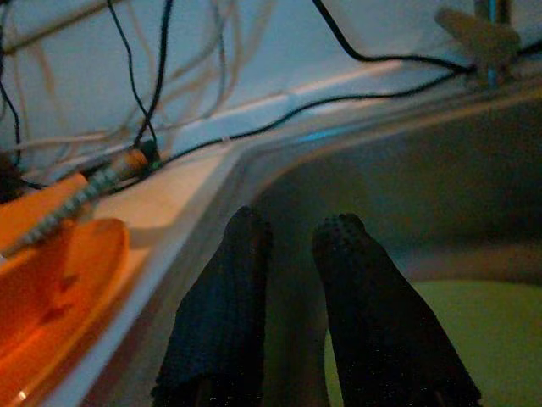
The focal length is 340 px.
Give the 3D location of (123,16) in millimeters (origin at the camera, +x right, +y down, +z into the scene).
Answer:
(-173, -213, 391)

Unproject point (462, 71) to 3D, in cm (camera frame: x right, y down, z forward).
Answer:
(18.7, -12.5, 32.8)

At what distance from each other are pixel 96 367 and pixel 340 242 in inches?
5.59

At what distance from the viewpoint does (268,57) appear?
38.9 cm

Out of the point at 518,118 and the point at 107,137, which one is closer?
the point at 518,118

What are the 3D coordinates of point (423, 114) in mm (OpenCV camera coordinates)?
(137, -76, 302)

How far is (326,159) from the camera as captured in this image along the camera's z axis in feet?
1.041

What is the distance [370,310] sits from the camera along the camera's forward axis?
0.064 metres

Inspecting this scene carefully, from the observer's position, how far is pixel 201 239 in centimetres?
23.5

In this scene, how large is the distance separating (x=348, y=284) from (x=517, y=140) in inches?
11.32

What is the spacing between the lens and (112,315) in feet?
0.625

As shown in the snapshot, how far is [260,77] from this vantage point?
403 millimetres

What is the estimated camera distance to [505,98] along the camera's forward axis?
27.9cm

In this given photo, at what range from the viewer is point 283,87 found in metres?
0.404

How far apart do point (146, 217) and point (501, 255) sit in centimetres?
33.6

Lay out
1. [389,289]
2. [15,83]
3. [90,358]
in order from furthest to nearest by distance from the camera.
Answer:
[15,83]
[90,358]
[389,289]

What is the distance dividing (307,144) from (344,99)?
0.086 meters

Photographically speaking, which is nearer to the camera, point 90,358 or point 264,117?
point 90,358

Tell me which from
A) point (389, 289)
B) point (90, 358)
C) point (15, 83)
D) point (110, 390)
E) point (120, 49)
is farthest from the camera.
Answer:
point (15, 83)

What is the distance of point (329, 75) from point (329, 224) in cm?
32.8

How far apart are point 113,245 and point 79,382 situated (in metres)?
0.114

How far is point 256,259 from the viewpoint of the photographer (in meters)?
0.080

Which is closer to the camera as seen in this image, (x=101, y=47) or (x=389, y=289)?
(x=389, y=289)
